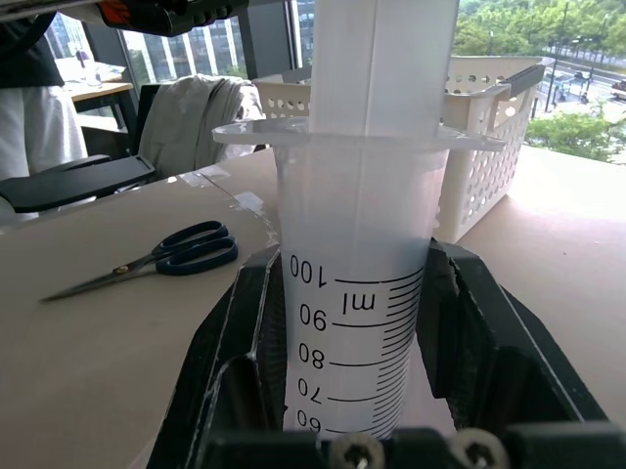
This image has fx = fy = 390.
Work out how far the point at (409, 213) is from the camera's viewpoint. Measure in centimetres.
8 centimetres
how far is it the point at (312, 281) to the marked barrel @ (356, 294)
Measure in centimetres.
1 centimetre
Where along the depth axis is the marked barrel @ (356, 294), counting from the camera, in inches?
3 inches
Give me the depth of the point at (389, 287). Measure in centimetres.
8 centimetres
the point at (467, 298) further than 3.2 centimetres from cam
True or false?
true
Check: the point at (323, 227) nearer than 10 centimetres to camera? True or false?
true
